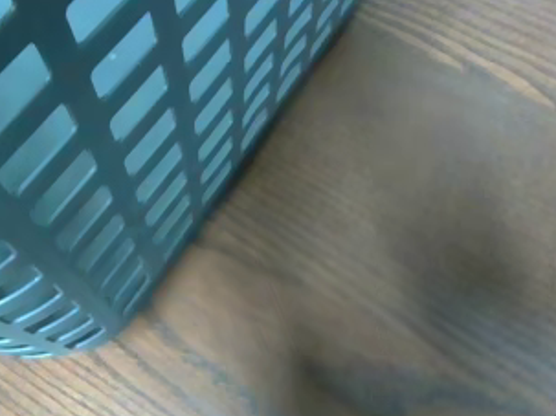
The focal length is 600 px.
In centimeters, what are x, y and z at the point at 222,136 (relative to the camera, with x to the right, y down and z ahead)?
(-2.5, -3.2, 26.7)

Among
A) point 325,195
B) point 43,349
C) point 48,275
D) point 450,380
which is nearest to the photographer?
point 48,275

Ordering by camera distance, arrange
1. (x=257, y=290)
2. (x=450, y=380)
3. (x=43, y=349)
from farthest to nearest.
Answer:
(x=257, y=290), (x=450, y=380), (x=43, y=349)

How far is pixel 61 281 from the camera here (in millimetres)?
201

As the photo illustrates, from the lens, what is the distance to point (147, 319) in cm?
31.8

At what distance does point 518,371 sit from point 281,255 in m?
0.136

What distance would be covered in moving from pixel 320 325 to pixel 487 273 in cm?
9.6

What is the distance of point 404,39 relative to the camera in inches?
15.80

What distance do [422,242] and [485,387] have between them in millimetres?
82

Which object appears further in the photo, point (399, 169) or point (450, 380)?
point (399, 169)

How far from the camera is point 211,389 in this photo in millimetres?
301

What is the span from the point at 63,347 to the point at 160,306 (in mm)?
68

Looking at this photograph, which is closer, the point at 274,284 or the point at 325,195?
the point at 274,284

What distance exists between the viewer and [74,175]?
0.171 meters

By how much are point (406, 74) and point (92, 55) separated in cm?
27.7

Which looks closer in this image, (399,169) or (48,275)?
(48,275)

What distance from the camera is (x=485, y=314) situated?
12.48 inches

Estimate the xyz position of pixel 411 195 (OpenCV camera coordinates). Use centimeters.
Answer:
(7.7, -0.7, 34.9)

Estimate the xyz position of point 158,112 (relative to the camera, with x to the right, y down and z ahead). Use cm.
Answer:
(-4.0, -3.1, 19.6)

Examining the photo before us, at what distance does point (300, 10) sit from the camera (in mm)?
272

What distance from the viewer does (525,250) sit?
0.333 meters

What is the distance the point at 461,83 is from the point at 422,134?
4.8cm

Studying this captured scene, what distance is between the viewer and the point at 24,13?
0.120 meters
